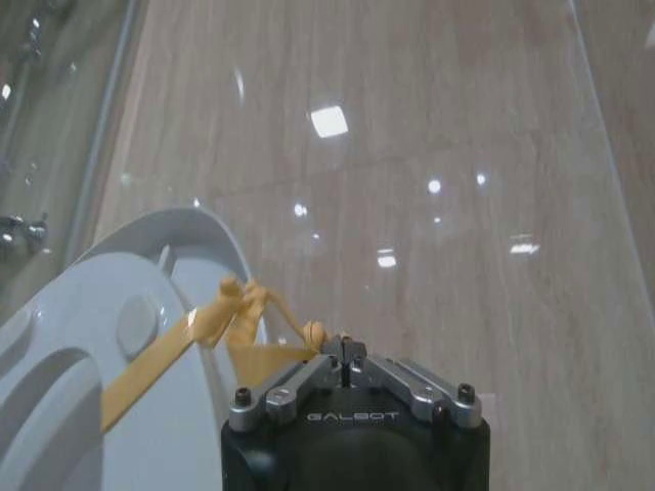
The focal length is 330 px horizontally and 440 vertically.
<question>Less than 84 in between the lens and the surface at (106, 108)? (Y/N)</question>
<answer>Y</answer>
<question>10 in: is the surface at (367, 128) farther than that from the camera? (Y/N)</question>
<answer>Y</answer>
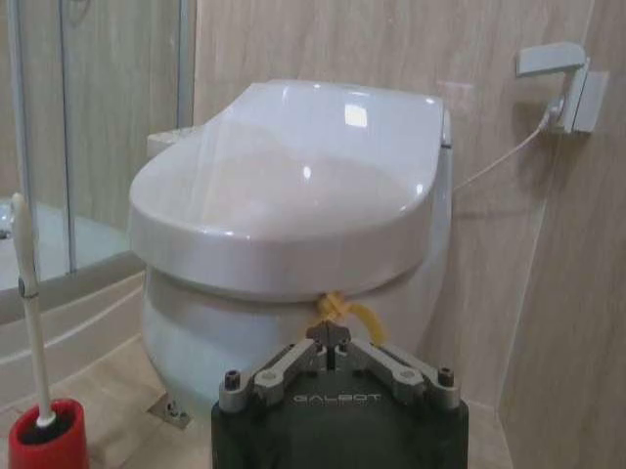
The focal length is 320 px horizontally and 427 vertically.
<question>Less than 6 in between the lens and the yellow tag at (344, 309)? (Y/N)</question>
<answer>N</answer>
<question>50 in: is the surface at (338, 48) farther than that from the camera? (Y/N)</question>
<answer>N</answer>
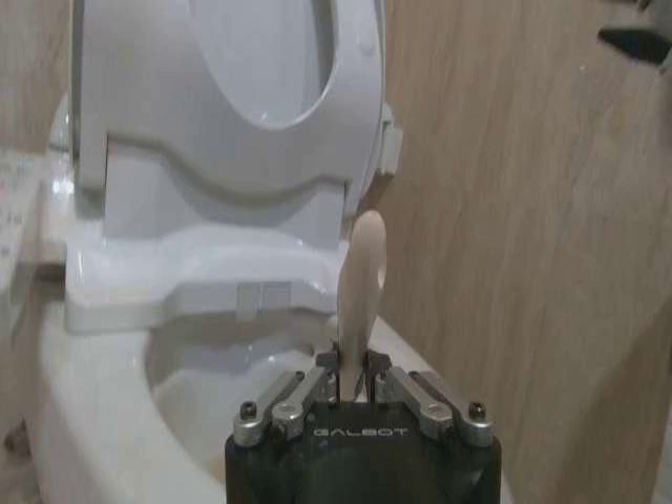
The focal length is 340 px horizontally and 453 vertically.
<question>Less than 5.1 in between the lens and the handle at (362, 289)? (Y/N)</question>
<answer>N</answer>
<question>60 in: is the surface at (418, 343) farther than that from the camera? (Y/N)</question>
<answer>N</answer>
